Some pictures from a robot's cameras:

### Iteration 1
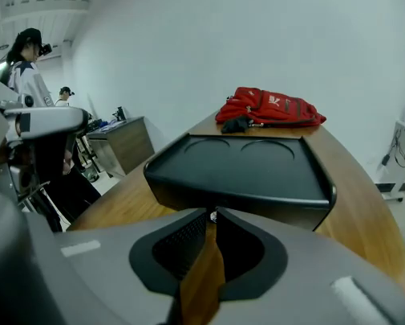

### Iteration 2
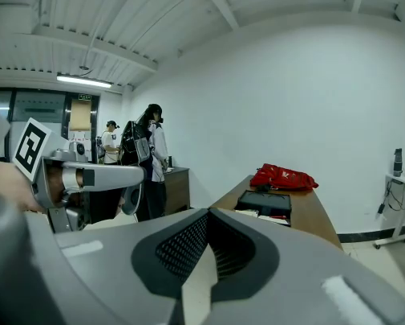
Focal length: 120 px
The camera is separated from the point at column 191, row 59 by 158.6 cm.
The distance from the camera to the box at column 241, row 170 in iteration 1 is 15.2 cm.
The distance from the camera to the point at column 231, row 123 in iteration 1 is 44.1 cm.
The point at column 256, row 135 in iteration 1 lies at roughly 39.2 cm from the camera.
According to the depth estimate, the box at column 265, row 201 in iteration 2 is 51.4 cm from the camera.
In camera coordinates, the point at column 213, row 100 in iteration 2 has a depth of 145.4 cm.
